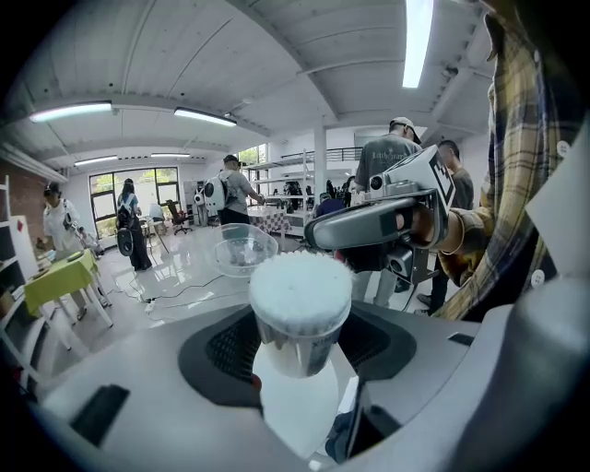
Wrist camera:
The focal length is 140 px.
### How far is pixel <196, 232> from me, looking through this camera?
400.9 centimeters.

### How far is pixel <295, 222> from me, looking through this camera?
382.4 centimeters.

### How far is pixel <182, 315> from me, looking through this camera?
107.3 centimeters.

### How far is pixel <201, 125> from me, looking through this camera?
239.5 centimeters.

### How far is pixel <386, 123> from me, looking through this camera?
206.8 centimeters.

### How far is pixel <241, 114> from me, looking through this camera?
232.3 centimeters.

